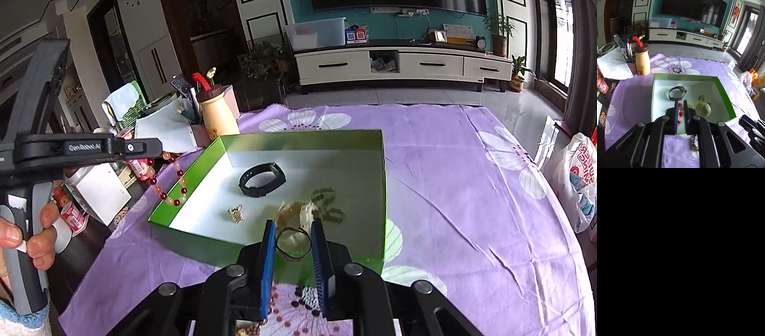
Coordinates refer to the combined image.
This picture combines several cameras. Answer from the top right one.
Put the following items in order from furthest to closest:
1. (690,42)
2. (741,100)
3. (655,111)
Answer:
(690,42)
(741,100)
(655,111)

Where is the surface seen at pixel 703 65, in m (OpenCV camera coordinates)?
(0.151, -0.126, 0.518)

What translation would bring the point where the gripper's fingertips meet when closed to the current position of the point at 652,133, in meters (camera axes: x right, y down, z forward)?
(-0.021, 0.007, -0.081)

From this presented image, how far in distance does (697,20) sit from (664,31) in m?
0.924

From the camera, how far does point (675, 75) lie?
0.298 metres

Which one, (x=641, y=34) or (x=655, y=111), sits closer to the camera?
(x=655, y=111)

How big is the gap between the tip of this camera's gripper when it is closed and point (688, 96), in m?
0.198

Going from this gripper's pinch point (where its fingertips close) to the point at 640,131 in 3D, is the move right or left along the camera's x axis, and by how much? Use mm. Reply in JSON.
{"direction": "left", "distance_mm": 32}

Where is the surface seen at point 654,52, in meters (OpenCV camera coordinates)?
(-0.511, -0.602, 1.368)

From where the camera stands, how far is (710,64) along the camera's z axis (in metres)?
0.550

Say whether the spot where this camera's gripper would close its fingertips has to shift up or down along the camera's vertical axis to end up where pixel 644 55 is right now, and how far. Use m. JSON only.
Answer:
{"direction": "up", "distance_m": 0.146}

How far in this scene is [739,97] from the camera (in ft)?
1.258

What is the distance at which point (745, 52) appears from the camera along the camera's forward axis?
158.9 cm

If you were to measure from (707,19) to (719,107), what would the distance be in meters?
2.226

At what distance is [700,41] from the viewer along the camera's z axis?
1.744m

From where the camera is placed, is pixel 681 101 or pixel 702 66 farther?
pixel 702 66

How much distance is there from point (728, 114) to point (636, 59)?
43.9 centimetres

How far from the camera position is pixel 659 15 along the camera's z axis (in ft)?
4.201

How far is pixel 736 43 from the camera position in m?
2.175

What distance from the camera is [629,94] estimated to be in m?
0.272

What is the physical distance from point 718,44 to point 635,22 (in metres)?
2.290

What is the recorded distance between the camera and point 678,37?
163.5 cm

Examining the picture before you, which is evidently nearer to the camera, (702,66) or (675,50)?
(702,66)

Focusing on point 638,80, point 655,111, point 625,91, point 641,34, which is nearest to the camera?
point 655,111

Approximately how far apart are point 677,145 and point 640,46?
0.387 m

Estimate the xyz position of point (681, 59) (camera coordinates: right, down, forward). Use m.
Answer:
(0.003, -0.159, 0.506)

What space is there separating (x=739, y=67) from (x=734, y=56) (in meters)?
0.717
